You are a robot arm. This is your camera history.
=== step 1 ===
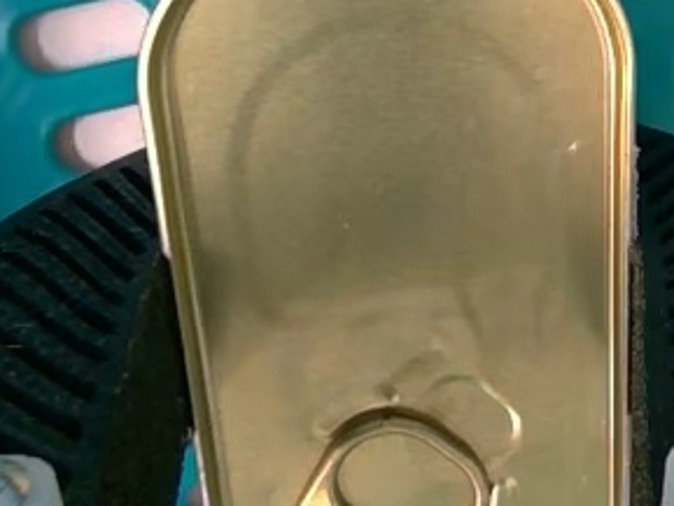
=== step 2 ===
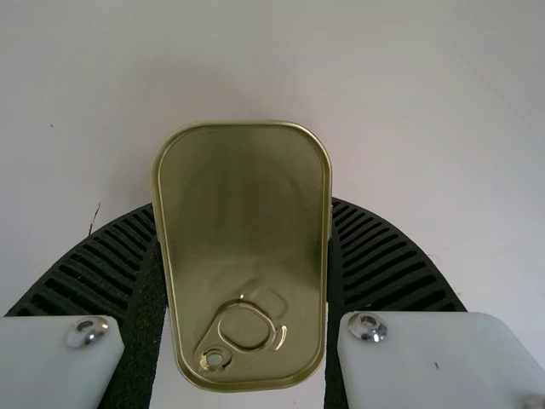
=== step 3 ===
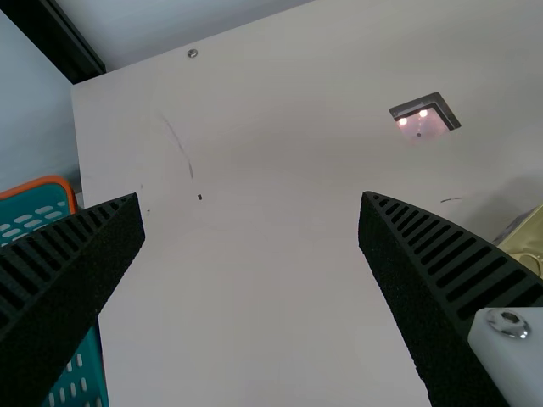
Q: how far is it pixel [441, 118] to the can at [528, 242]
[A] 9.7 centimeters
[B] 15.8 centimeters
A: B
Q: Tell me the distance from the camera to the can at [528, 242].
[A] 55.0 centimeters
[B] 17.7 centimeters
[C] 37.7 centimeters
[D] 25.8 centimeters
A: D
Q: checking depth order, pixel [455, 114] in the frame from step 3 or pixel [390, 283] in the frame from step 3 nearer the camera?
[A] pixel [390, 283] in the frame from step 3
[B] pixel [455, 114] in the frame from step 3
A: A
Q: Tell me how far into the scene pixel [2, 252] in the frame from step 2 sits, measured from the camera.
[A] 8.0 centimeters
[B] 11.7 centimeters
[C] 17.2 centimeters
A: C
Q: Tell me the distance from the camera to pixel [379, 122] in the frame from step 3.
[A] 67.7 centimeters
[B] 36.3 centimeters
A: B
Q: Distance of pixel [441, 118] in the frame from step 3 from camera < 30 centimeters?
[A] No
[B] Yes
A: A
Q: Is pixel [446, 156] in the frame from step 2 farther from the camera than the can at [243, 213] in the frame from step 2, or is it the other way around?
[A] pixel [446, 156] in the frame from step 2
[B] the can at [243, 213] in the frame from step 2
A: A
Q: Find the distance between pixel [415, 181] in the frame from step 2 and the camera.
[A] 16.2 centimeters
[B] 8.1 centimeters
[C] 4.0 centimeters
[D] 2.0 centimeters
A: A
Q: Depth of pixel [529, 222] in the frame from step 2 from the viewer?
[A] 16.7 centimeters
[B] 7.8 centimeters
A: A
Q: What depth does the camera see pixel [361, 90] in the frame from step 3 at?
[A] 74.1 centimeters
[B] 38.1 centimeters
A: B
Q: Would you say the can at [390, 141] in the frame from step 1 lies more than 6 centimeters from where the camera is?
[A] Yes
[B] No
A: A
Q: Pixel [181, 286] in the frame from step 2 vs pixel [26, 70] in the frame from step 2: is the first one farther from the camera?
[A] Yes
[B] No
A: B
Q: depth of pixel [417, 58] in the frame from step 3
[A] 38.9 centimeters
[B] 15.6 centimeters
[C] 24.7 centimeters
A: A
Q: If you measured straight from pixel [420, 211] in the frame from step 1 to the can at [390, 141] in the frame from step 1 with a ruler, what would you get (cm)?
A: 0.9 centimeters.
